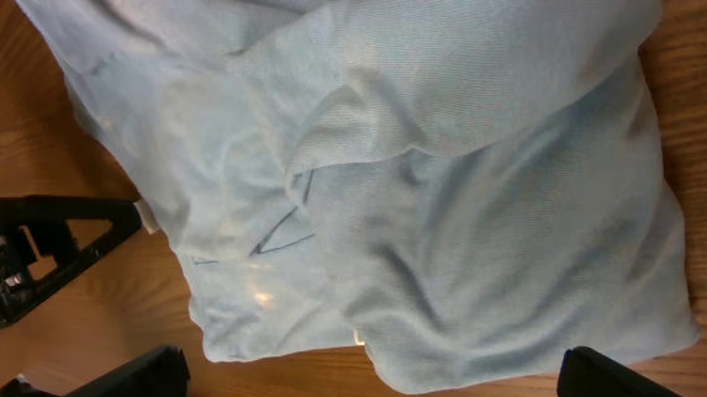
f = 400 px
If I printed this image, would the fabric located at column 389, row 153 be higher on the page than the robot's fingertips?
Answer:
yes
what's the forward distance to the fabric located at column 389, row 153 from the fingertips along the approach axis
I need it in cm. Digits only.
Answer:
9.6
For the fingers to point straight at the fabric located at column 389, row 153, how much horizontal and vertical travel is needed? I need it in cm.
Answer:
0.7 to the right / 2.6 up
